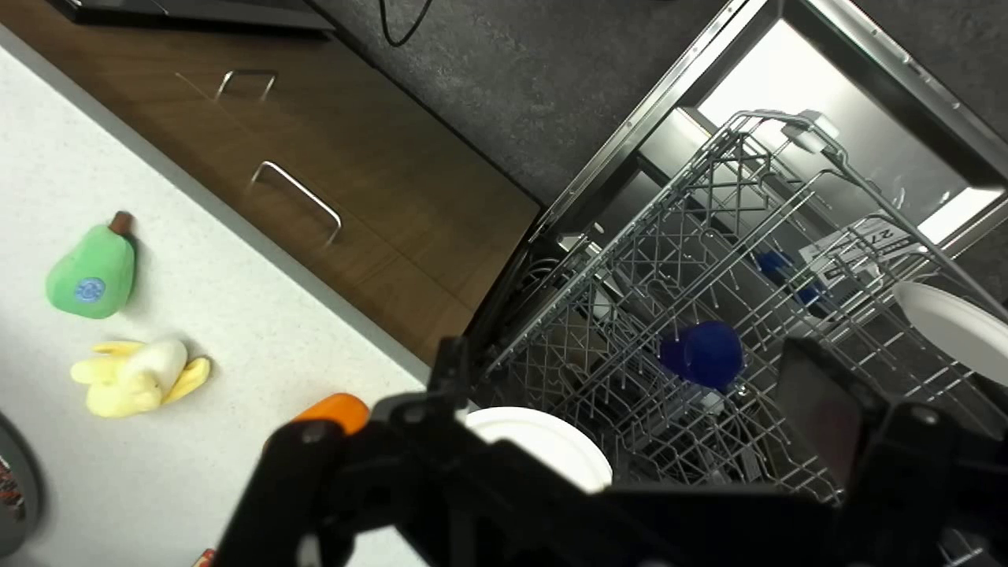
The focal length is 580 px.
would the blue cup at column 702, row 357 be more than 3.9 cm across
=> yes
